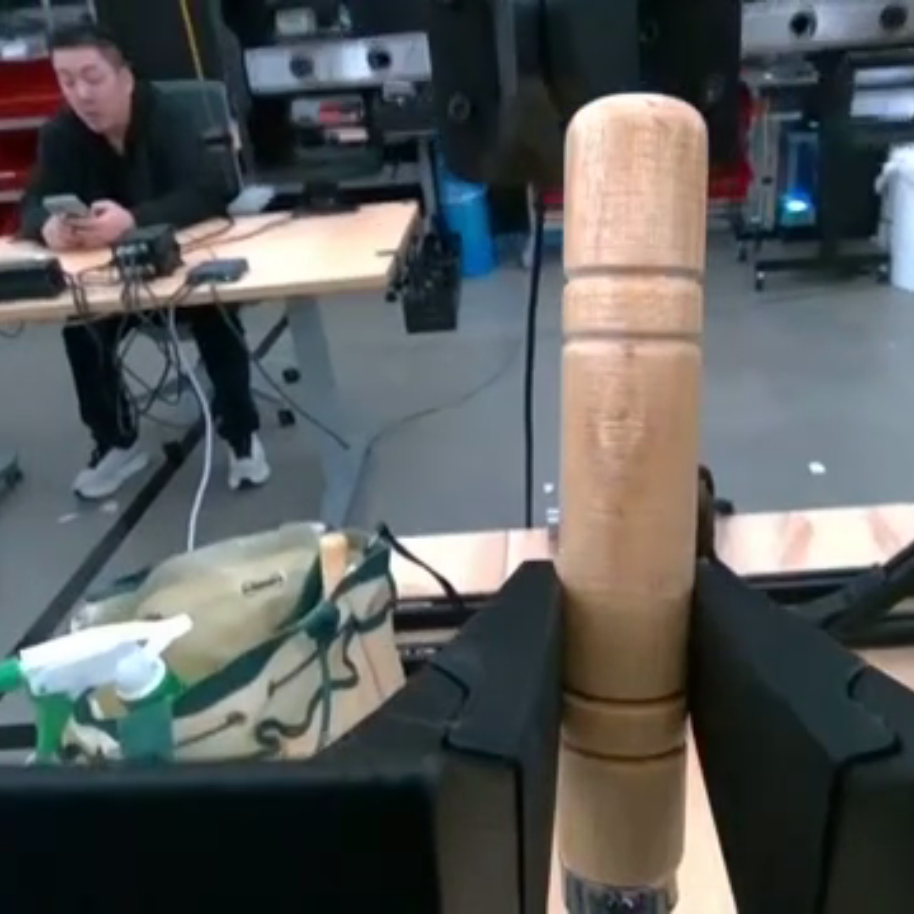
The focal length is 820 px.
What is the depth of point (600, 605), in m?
0.094
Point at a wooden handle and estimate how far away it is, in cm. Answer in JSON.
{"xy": [635, 138], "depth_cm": 8.8}
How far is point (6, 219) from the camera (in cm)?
426.0
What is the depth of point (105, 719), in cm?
41.5
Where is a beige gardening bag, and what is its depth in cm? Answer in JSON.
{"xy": [285, 663], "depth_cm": 46.2}
